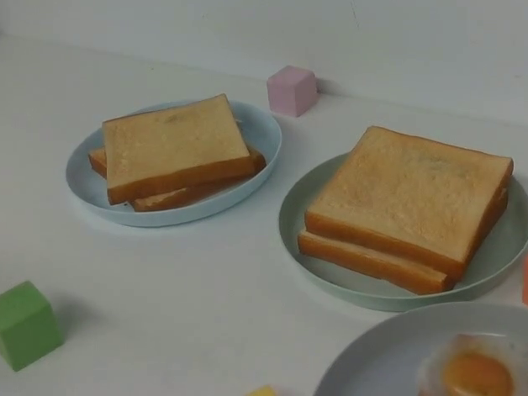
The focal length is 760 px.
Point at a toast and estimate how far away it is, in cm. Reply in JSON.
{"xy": [411, 202], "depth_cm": 53.5}
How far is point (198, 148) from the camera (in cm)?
63.7
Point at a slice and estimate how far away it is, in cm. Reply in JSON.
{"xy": [407, 273], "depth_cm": 50.6}
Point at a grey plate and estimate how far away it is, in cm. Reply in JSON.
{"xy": [362, 290], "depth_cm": 51.8}
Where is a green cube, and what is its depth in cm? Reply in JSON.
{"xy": [18, 315], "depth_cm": 48.1}
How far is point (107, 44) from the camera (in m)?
0.93
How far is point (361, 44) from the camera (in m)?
0.74
